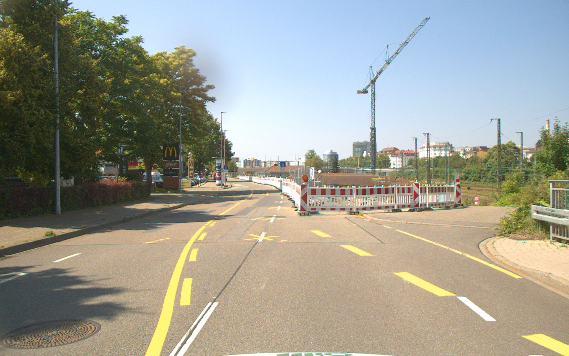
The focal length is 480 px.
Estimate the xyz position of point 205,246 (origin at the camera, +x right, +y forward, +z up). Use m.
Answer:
(-1.81, 10.36, -1.48)

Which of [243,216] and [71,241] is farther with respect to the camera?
[243,216]

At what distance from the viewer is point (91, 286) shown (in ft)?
22.2

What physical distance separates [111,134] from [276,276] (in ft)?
110

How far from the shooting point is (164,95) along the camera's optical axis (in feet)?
124

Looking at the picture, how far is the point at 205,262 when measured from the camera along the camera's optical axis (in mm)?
8521

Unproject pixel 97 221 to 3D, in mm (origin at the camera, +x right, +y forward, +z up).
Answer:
(-6519, 16303, -1499)

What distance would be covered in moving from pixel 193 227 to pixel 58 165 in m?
6.87

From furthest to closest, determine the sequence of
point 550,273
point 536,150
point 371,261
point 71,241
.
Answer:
point 536,150, point 71,241, point 371,261, point 550,273

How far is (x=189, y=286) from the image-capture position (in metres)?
6.57

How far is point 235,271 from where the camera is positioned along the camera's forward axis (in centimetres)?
767

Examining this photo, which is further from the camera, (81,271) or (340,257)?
(340,257)

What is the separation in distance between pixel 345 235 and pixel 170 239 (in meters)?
4.40

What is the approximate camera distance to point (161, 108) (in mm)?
38729

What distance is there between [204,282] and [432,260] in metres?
4.10

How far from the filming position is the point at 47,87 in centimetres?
1762

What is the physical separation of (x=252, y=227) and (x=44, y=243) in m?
5.54

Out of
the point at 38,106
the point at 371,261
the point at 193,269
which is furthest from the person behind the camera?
the point at 38,106

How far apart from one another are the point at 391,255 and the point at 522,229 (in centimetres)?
469

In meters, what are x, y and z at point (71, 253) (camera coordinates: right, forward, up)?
(-4.54, 9.98, -1.55)

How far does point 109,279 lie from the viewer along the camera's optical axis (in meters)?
7.15

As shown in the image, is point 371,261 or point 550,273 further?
point 371,261

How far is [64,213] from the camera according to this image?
18755 millimetres
